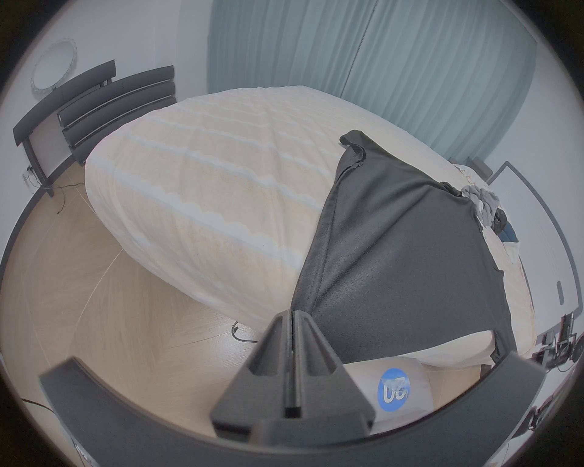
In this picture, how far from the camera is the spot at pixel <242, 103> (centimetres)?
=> 34.9
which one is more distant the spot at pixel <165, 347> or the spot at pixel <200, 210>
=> spot at pixel <165, 347>
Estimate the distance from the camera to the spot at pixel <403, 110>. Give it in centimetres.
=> 99.4
